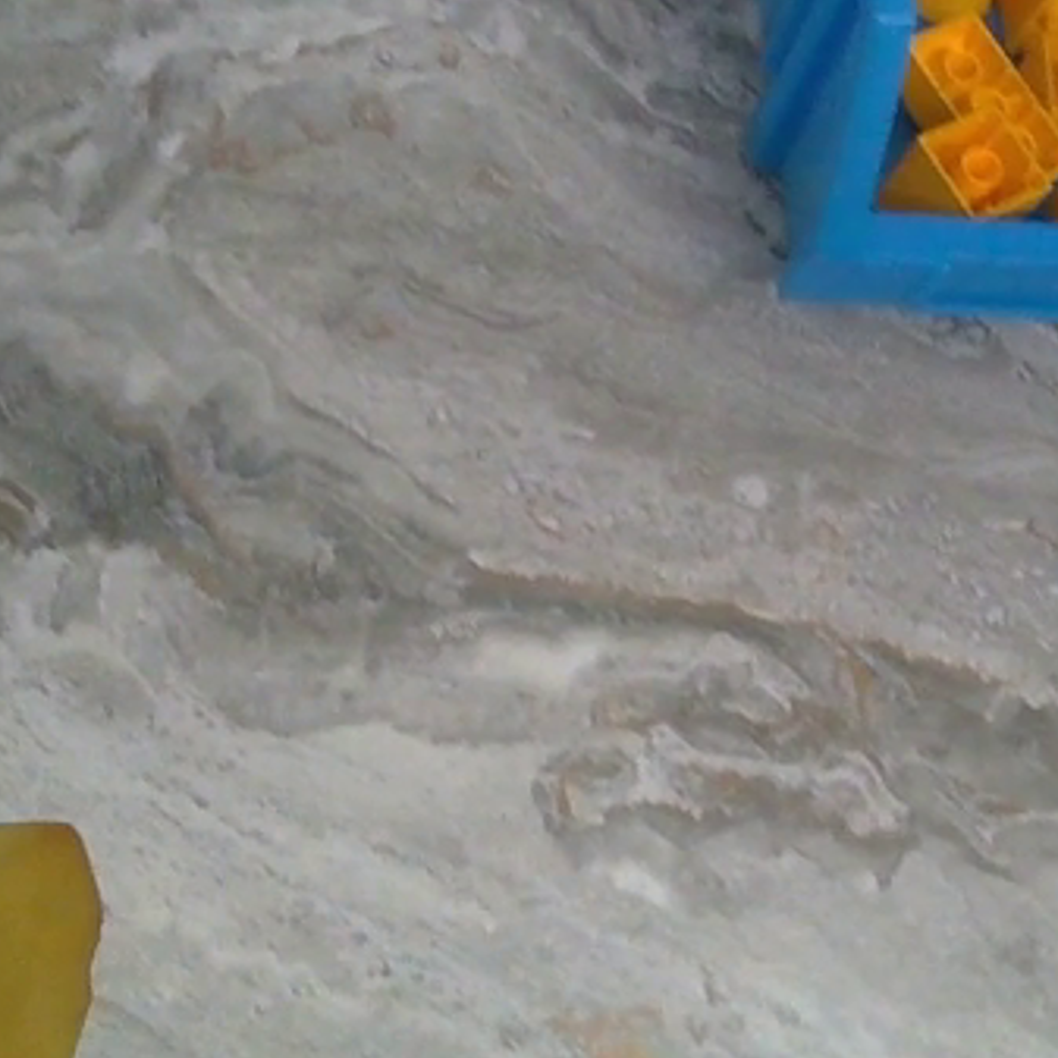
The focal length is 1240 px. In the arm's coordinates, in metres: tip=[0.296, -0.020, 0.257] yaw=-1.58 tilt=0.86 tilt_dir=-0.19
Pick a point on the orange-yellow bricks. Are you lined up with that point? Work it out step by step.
Orange-yellow bricks: at (996, 64)
Where the gripper would land if lowered vertically: (466, 927)
Offset right in the picture: about 0.161 m
Offset up in the picture: about 0.270 m
Picture right, in the arm's axes = (cos(yaw), sin(yaw)) = (cos(-1.58), sin(-1.58)) = (-0.009, -1.000)
Picture up, in the arm's axes = (-sin(yaw), cos(yaw)) = (1.000, -0.009)
Move = offset right * picture right + offset up * picture up = 0.161 * (-0.009, -1.000) + 0.270 * (1.000, -0.009) = (0.269, -0.163) m
Goal = tip + move = (0.296, -0.020) + (0.269, -0.163) = (0.565, -0.183) m
Length of the move = sqrt(0.269^2 + (-0.163)^2) = 0.315 m
Lined up (within 0.02 m)? 0.315 >= 0.02, so no
